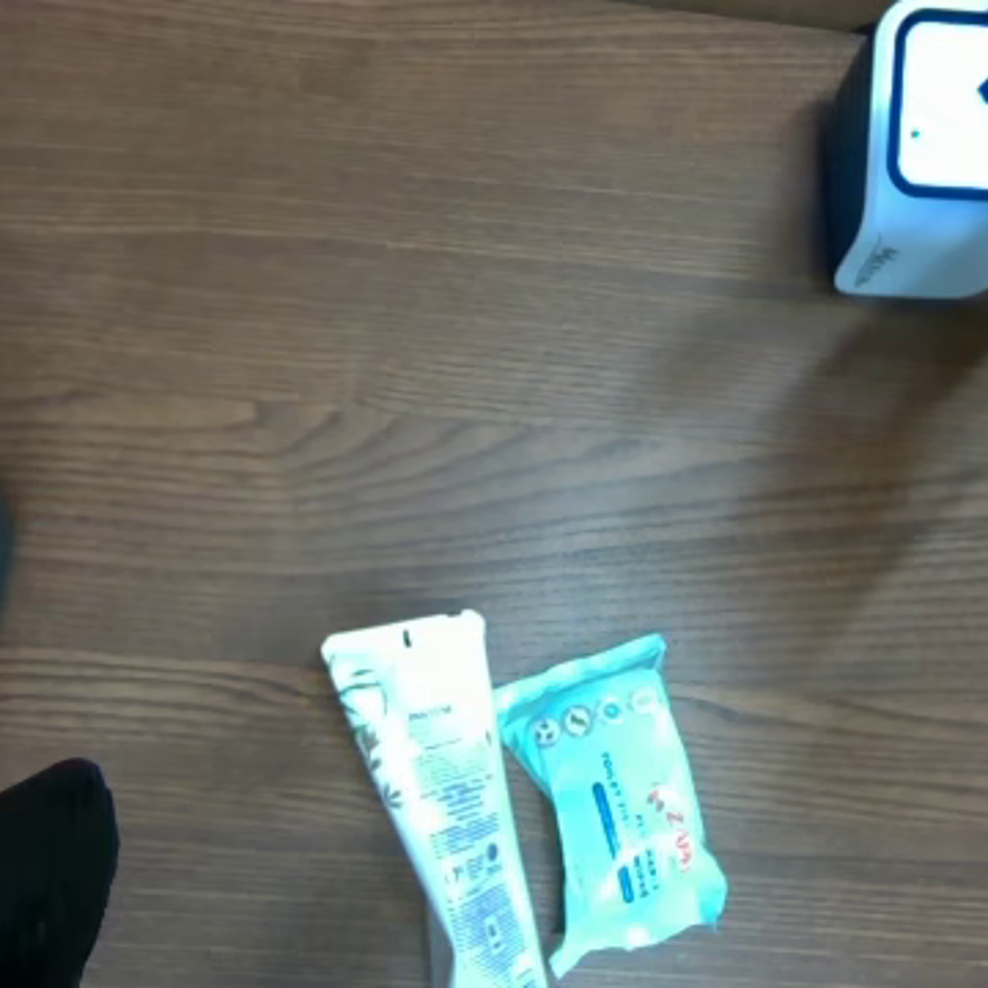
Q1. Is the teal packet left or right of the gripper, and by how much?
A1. Measured left/right from the fingertips, the teal packet sits 0.4in to the right.

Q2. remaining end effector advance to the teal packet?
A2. Projected onto the approach axis, the distance from the fingertips to the teal packet comes to 9.2in.

